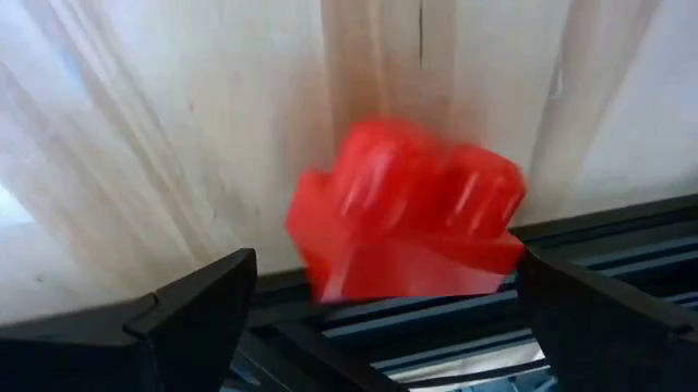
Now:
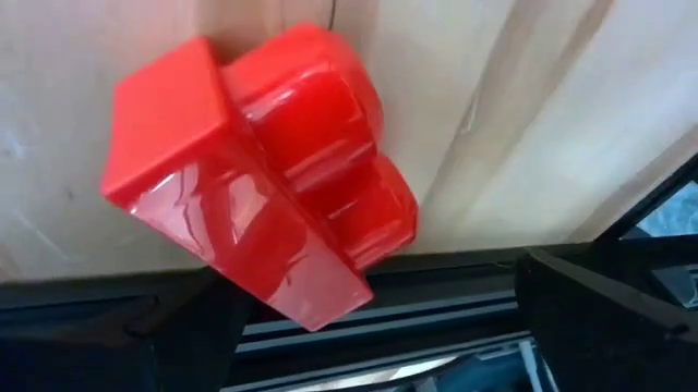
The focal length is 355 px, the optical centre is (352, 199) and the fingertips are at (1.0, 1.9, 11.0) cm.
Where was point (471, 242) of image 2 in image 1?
[588, 205]
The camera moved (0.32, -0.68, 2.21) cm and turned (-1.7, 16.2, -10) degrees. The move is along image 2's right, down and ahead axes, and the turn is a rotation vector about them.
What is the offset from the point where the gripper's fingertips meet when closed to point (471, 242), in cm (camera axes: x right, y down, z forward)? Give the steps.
Match in image 1: (588, 205)
Lens distortion: small
Without the rotation = (588, 205) rotated by (1.7, -16.2, 10) degrees = (461, 222)
Shift in y = 222 − 242 = -20 px
Pixels from centre = 222 − 199 = 23 px
Depth = (focal length × move down − pixels from centre × move ahead) ÷ shift = (355 × (-0.68) − 23 × 2.21) ÷ (-20) = (-241.4 − 50.83) ÷ (-20) = -292.23 ÷ (-20) = 14.6 cm
Right of the camera = (x − centre x) × depth ÷ focal length = (471 − 352) × 14.6 ÷ 355 = 4.9 cm
Down from the camera = (y − centre y) × depth ÷ focal length = (242 − 199) × 14.6 ÷ 355 = 1.8 cm
Offset = (right, down, depth) − fingertips = (4.9, 1.8, 14.6) − (1.0, 1.9, 11.0) = (3.9, -0.1, 3.6) cm
Between the fingers? no
